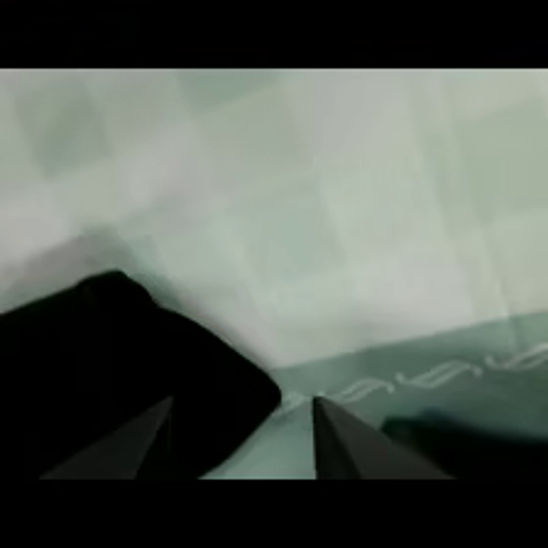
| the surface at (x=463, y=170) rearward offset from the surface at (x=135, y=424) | 1.8 in. |
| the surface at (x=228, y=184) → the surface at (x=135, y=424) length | 4.6 in. |
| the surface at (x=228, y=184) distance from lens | 9.5 in. |
